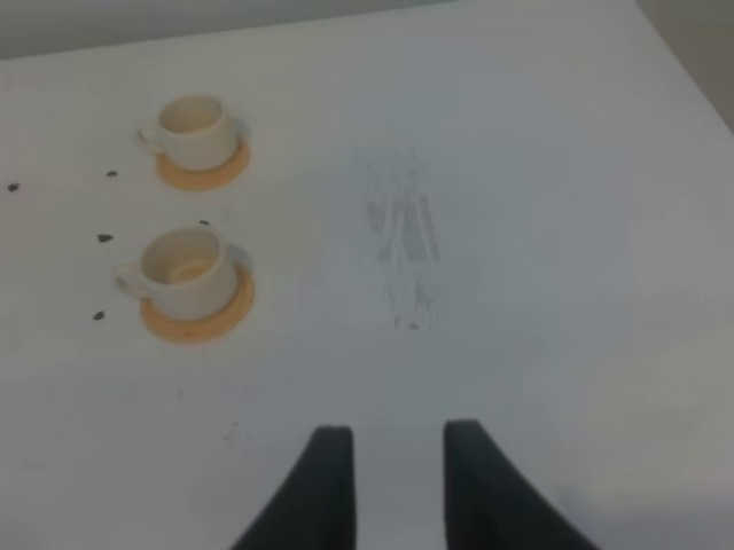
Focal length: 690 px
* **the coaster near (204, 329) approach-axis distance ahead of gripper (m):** 0.279
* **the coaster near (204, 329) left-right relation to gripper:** left
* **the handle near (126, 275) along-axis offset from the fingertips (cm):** 29.7
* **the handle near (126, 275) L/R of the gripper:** left
